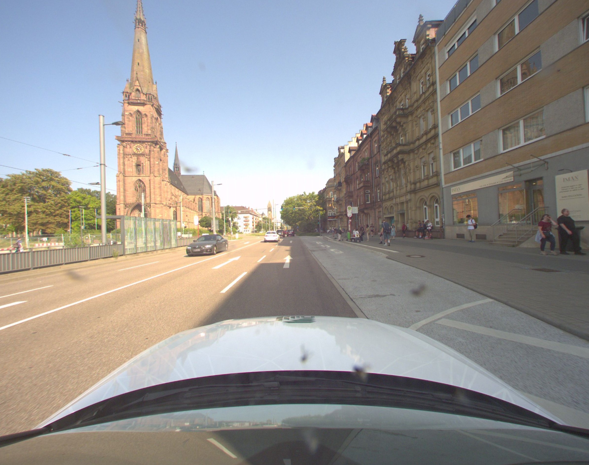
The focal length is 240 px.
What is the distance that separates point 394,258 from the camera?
1024 cm

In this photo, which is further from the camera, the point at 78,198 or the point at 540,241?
the point at 78,198

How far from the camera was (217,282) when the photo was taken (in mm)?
7033

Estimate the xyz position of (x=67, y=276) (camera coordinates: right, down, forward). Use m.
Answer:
(-9.22, 1.77, 9.61)

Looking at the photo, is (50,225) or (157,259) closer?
(157,259)

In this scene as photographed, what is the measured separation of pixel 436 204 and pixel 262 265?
19018 mm

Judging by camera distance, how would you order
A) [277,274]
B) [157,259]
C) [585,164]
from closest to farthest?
[277,274], [585,164], [157,259]

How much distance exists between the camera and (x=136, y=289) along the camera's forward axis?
6.37 meters

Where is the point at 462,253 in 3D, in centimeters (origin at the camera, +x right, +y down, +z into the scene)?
(777, 93, 1111)

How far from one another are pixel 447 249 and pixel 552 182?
5.95 meters

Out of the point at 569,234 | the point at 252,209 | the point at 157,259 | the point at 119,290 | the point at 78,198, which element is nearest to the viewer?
the point at 119,290

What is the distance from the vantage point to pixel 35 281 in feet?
29.5

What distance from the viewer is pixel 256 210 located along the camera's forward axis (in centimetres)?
4440

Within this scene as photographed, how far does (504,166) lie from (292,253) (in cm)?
1399

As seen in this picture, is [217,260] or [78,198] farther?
[78,198]

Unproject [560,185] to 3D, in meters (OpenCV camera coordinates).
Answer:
(12.70, -2.22, 11.46)

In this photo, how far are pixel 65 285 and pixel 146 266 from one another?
4167mm

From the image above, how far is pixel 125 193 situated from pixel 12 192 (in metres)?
24.1

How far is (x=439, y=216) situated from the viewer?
21999 millimetres

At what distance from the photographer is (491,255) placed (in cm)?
997

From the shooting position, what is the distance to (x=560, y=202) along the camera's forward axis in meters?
11.5

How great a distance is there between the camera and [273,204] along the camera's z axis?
2590 inches

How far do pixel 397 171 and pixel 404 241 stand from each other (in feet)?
37.1
